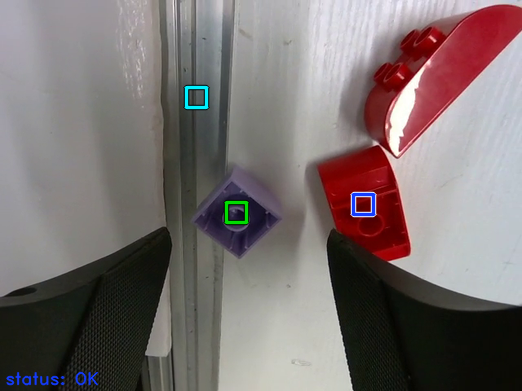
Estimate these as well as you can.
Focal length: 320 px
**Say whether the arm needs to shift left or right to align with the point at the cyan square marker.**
left

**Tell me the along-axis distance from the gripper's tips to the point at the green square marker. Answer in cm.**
1.4

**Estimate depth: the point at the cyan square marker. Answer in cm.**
15.4

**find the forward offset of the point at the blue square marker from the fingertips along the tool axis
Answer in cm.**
1.1

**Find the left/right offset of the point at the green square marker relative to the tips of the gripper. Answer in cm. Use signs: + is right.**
-0.6

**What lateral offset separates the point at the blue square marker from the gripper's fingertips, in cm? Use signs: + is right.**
+5.4

